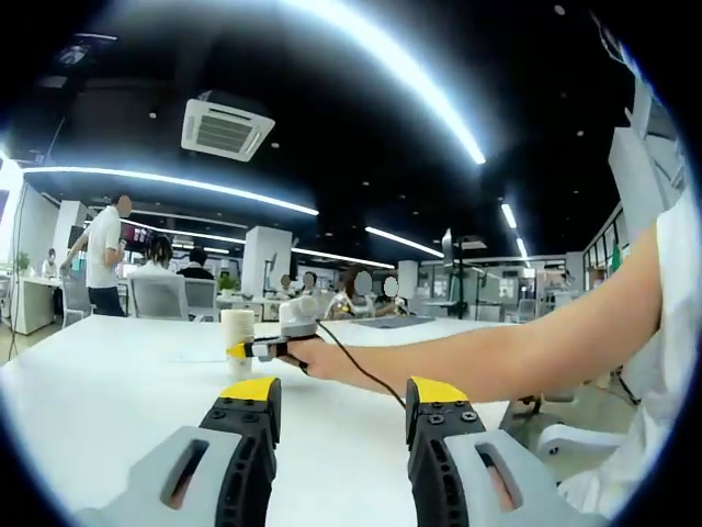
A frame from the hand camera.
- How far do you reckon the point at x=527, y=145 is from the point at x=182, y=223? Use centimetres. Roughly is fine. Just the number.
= 694
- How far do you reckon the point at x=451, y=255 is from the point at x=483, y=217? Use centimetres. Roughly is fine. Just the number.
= 300
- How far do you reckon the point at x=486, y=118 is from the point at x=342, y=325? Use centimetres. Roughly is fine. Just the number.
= 240
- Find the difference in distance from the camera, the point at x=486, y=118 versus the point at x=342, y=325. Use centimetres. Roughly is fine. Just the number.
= 32
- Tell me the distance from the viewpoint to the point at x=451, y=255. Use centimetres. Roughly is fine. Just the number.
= 189
